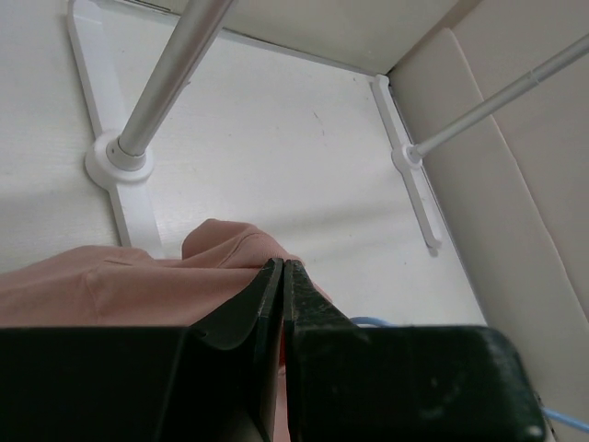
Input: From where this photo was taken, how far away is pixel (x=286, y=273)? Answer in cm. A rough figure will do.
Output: 12 centimeters
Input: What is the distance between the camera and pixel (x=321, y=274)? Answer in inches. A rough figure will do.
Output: 19 inches
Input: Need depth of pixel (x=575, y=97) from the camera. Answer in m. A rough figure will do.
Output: 0.59 meters
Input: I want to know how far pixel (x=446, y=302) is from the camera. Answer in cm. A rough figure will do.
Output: 63 centimeters
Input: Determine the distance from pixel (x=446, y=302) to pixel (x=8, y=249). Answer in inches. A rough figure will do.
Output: 24 inches
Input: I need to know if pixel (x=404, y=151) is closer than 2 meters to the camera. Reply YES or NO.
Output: YES
